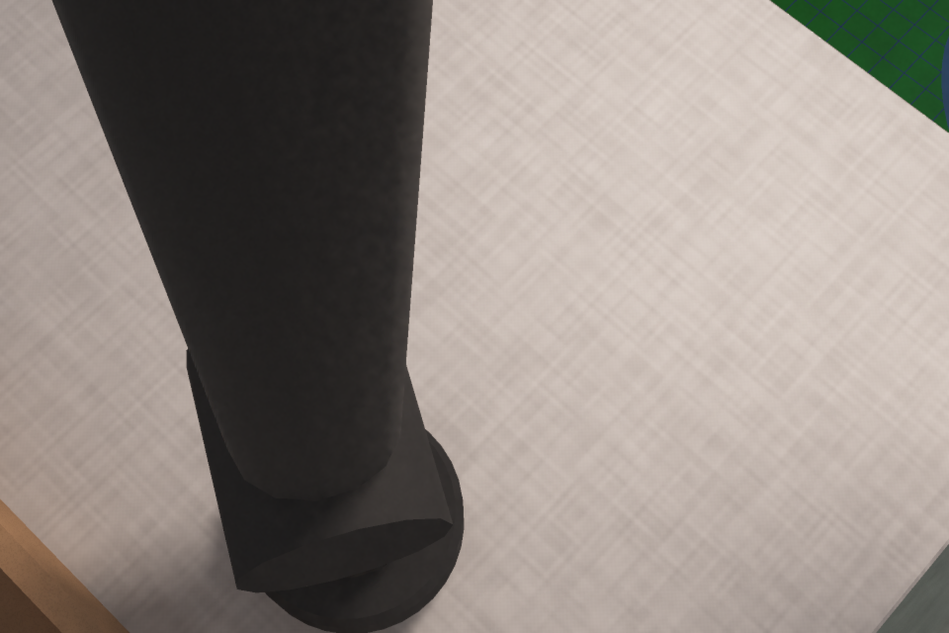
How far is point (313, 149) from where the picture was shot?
0.229m

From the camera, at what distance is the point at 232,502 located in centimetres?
48.6

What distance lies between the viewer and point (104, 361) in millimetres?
714

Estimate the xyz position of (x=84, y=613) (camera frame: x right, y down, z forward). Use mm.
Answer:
(-184, 140, 591)

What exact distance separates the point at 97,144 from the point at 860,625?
520 millimetres

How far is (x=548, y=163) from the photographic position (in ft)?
2.480

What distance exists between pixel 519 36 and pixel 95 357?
32.5 cm

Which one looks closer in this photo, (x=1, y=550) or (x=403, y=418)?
(x=403, y=418)

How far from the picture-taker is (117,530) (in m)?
0.680

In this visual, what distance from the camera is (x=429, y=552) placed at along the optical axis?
0.639m

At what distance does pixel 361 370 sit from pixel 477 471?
0.344 meters

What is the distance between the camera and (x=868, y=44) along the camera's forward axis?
65.33 inches

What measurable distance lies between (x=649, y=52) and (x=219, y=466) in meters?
0.422

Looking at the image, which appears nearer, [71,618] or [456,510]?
[71,618]

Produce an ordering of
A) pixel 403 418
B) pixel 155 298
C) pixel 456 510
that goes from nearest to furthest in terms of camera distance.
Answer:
1. pixel 403 418
2. pixel 456 510
3. pixel 155 298

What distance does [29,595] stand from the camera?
594 mm

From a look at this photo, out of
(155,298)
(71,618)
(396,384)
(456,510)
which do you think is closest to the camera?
(396,384)

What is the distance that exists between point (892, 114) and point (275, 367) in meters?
0.551

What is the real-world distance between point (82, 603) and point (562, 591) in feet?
0.804

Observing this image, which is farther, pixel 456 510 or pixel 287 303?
pixel 456 510

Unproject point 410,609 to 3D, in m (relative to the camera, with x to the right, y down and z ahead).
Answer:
(-0.033, 0.150, 0.638)

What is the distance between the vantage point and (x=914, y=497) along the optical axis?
0.683 metres

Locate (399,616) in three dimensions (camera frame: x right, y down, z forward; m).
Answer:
(-0.038, 0.153, 0.638)
